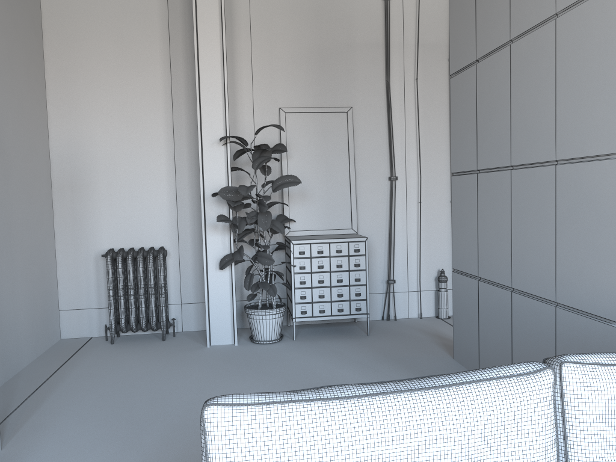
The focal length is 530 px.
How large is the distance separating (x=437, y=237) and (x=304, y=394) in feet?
16.4

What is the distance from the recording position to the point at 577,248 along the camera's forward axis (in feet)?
9.47

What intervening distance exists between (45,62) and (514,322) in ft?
16.9

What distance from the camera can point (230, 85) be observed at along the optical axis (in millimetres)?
5829

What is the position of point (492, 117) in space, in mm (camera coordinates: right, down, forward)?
(1310, -807, 3777)

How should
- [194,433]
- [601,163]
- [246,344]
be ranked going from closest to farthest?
[601,163] → [194,433] → [246,344]

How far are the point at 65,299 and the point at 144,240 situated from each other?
3.40 ft

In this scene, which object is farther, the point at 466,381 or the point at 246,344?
the point at 246,344

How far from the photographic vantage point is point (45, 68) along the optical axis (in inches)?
220

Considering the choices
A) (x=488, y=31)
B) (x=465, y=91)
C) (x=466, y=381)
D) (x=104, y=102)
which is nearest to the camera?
(x=466, y=381)

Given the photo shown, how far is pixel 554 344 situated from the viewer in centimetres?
313

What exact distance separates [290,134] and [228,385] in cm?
289

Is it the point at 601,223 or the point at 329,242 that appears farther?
the point at 329,242

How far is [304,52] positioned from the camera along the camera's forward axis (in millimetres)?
5908

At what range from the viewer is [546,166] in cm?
314

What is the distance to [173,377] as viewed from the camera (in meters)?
4.40

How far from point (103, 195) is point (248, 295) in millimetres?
1922

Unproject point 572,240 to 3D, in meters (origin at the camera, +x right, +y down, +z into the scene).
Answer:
(1.45, 0.05, 2.92)

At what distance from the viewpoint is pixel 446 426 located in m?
1.45

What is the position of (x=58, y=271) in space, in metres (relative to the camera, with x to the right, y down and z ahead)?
(-2.68, 0.43, 5.72)

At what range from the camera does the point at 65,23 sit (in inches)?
220

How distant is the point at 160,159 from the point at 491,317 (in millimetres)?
3763

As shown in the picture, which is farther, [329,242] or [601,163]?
[329,242]
